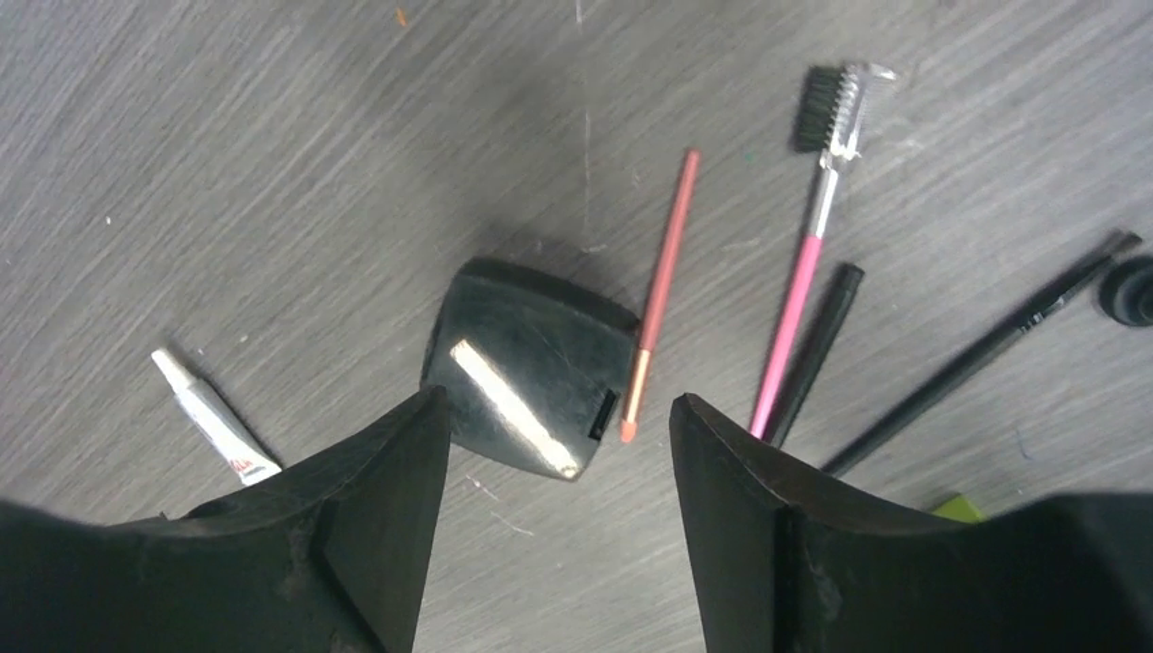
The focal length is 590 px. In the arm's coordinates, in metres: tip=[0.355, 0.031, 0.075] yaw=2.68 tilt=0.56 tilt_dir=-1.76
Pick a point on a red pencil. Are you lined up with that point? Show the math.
Red pencil: at (660, 293)
Going straight down, the gripper lands at: (582, 345)
Offset right in the picture ~ 0.023 m
Offset up in the picture ~ 0.014 m
Picture right, in the arm's axes = (cos(yaw), sin(yaw)) = (cos(2.68), sin(2.68)) = (-0.895, 0.445)
Picture up, in the arm's axes = (-sin(yaw), cos(yaw)) = (-0.445, -0.895)
Move = offset right * picture right + offset up * picture up = 0.023 * (-0.895, 0.445) + 0.014 * (-0.445, -0.895) = (-0.027, -0.002) m
New position = tip + move = (0.355, 0.031) + (-0.027, -0.002) = (0.328, 0.029) m
Length of the move = sqrt((-0.027)**2 + (-0.002)**2) = 0.027 m
Lined up (within 0.02 m)? 0.027 >= 0.02, so no
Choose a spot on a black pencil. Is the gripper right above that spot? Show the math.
Black pencil: at (979, 357)
Going straight down, the gripper lands at: (582, 345)
Offset right in the picture ~ 0.127 m
Offset up in the picture ~ -0.004 m
Picture right, in the arm's axes = (cos(yaw), sin(yaw)) = (cos(2.68), sin(2.68)) = (-0.895, 0.445)
Picture up, in the arm's axes = (-sin(yaw), cos(yaw)) = (-0.445, -0.895)
Move = offset right * picture right + offset up * picture up = 0.127 * (-0.895, 0.445) + (-0.004) * (-0.445, -0.895) = (-0.112, 0.060) m
New position = tip + move = (0.355, 0.031) + (-0.112, 0.060) = (0.243, 0.091) m
Length of the move = sqrt((-0.112)**2 + 0.060**2) = 0.127 m
Lined up (within 0.02 m)? 0.127 >= 0.02, so no
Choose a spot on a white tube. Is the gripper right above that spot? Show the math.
White tube: at (211, 415)
Going straight down, the gripper lands at: (582, 345)
Offset right in the picture ~ -0.153 m
Offset up in the picture ~ -0.043 m
Picture right, in the arm's axes = (cos(yaw), sin(yaw)) = (cos(2.68), sin(2.68)) = (-0.895, 0.445)
Picture up, in the arm's axes = (-sin(yaw), cos(yaw)) = (-0.445, -0.895)
Move = offset right * picture right + offset up * picture up = -0.153 * (-0.895, 0.445) + (-0.043) * (-0.445, -0.895) = (0.156, -0.030) m
New position = tip + move = (0.355, 0.031) + (0.156, -0.030) = (0.511, 0.001) m
Length of the move = sqrt(0.156**2 + (-0.030)**2) = 0.159 m
Lined up (within 0.02 m)? 0.159 >= 0.02, so no
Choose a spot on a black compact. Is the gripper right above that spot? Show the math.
Black compact: at (530, 367)
Going straight down, the gripper lands at: (582, 345)
Offset right in the picture ~ -0.017 m
Offset up in the picture ~ -0.008 m
Picture right, in the arm's axes = (cos(yaw), sin(yaw)) = (cos(2.68), sin(2.68)) = (-0.895, 0.445)
Picture up, in the arm's axes = (-sin(yaw), cos(yaw)) = (-0.445, -0.895)
Move = offset right * picture right + offset up * picture up = -0.017 * (-0.895, 0.445) + (-0.008) * (-0.445, -0.895) = (0.019, 0.000) m
New position = tip + move = (0.355, 0.031) + (0.019, 0.000) = (0.374, 0.031) m
Length of the move = sqrt(0.019**2 + 0.000**2) = 0.019 m
Lined up (within 0.02 m)? 0.019 < 0.02, so yes
